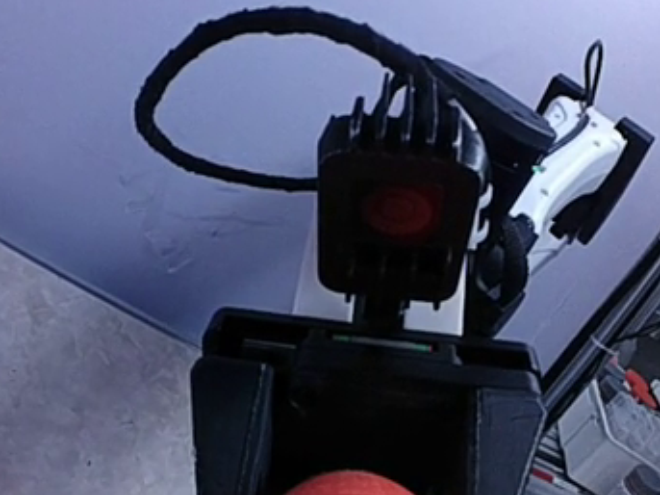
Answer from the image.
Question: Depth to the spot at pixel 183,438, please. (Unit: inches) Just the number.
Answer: 23.9

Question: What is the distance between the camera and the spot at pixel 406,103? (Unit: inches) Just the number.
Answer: 5.5

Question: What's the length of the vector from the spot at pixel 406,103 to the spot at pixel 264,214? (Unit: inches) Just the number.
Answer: 24.5

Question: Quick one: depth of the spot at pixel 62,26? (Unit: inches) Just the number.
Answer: 27.0

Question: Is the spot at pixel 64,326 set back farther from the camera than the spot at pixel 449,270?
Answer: Yes

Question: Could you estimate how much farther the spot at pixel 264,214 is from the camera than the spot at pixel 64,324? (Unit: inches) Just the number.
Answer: 4.2

